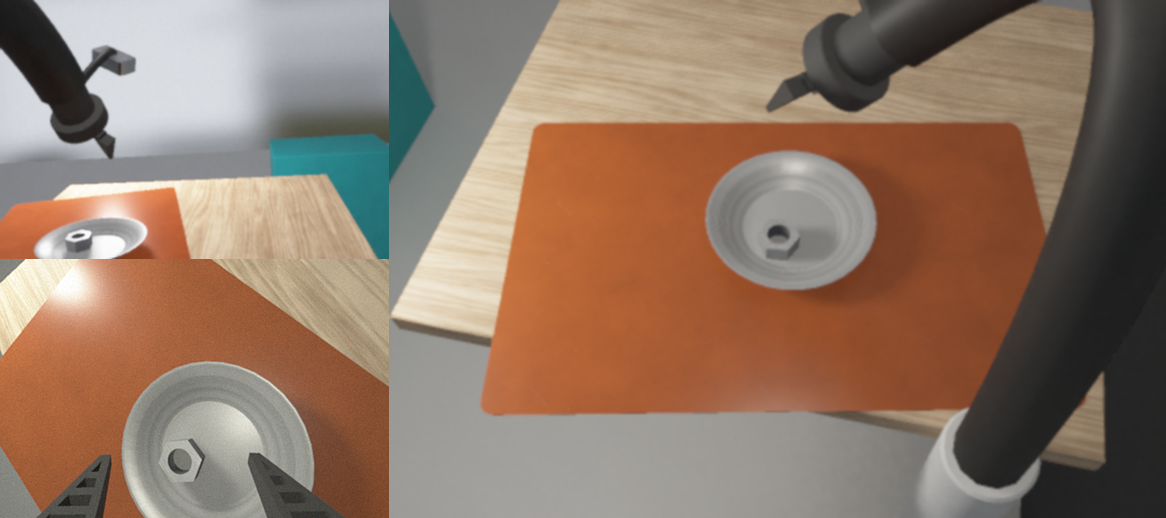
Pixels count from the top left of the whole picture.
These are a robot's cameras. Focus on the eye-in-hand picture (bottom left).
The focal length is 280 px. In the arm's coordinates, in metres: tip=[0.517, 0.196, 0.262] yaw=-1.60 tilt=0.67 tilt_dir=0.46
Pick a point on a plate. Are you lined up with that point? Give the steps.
Plate: at (226, 438)
Where the gripper would land if lowered vertically: (224, 430)
Offset right in the image ≈ 0.002 m
Offset up in the image ≈ -0.007 m
Image right, in the arm's axes = (cos(yaw), sin(yaw)) = (cos(-1.60), sin(-1.60)) = (-0.029, -1.000)
Image up, in the arm's axes = (-sin(yaw), cos(yaw)) = (1.000, -0.029)
Move = offset right × image right + offset up × image up = 0.002 × (-0.029, -1.000) + (-0.007) × (1.000, -0.029) = (-0.007, -0.002) m
New position = tip + move = (0.517, 0.196) + (-0.007, -0.002) = (0.510, 0.194) m
Distance to move = √((-0.007)² + (-0.002)²) = 0.007 m
Lined up (within 0.02 m)? 0.007 < 0.02, so yes
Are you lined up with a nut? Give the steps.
Nut: at (171, 466)
Where the gripper would land if lowered vertically: (224, 430)
Offset right in the image ≈ -0.052 m
Offset up in the image ≈ -0.035 m
Image right, in the arm's axes = (cos(yaw), sin(yaw)) = (cos(-1.60), sin(-1.60)) = (-0.029, -1.000)
Image up, in the arm's axes = (-sin(yaw), cos(yaw)) = (1.000, -0.029)
Move = offset right × image right + offset up × image up = -0.052 × (-0.029, -1.000) + (-0.035) × (1.000, -0.029) = (-0.033, 0.053) m
New position = tip + move = (0.517, 0.196) + (-0.033, 0.053) = (0.484, 0.249) m
Distance to move = √((-0.033)² + 0.053²) = 0.062 m
Lined up (within 0.02 m)? 0.062 ≥ 0.02, so no
